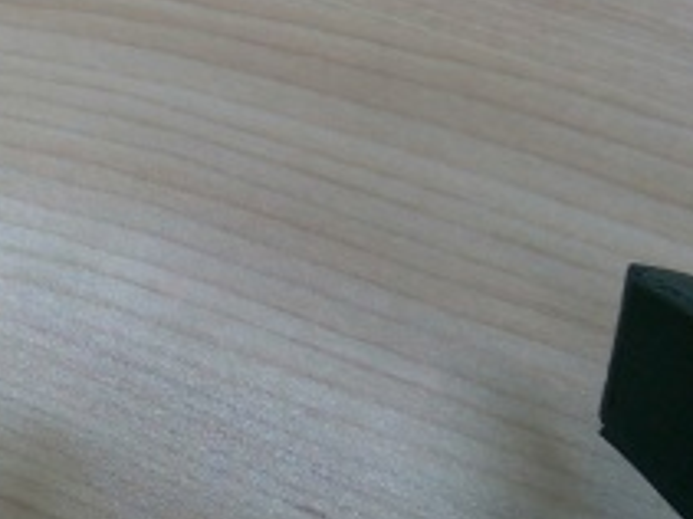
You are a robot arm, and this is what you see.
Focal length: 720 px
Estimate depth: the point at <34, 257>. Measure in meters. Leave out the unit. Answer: 0.120
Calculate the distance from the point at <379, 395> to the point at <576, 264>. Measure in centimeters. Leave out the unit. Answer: 4.4
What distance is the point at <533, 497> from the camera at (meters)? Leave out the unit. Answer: 0.115
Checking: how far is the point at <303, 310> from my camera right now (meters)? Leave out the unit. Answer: 0.123
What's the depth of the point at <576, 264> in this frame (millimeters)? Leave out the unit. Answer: 134
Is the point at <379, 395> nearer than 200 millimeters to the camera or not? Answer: yes
